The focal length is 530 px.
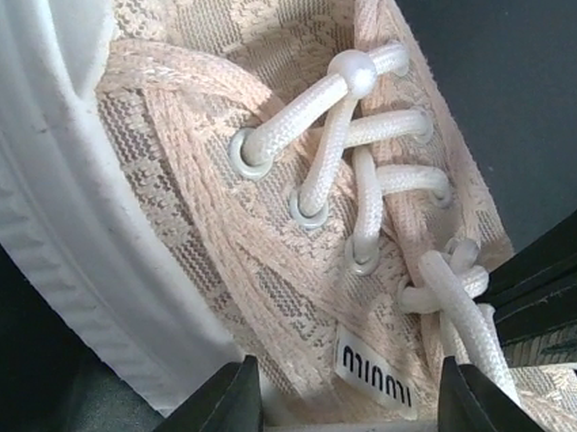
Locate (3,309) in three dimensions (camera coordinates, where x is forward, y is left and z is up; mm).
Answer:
(113, 57, -19)

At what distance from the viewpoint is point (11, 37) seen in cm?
8.0

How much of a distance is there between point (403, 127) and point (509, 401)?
2.44 inches

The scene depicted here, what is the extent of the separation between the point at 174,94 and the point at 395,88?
0.05 m

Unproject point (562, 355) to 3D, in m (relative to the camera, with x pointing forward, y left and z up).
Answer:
(0.107, -0.058, -0.030)

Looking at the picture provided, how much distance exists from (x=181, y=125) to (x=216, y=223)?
17mm

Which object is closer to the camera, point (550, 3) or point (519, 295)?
point (519, 295)

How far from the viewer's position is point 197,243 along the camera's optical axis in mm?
90

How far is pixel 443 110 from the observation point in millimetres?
124

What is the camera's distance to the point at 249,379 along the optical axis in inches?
3.44

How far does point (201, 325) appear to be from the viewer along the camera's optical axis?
9.2 centimetres

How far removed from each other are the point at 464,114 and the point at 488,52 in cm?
4.0

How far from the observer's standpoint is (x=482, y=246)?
0.12 metres

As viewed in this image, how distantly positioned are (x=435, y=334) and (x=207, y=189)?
5.5 centimetres

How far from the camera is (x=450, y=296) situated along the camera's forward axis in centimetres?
10.0

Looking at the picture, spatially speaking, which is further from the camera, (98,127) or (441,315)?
(441,315)

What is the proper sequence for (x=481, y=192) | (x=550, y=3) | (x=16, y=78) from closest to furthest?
(x=16, y=78)
(x=481, y=192)
(x=550, y=3)

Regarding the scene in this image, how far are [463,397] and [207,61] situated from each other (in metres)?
0.07

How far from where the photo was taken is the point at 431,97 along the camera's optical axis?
0.403 ft

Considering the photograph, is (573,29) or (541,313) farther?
(573,29)

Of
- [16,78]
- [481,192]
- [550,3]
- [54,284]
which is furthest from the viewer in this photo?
[550,3]

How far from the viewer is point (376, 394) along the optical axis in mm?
99

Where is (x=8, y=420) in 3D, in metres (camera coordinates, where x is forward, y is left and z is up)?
(0.112, 0.055, -0.041)
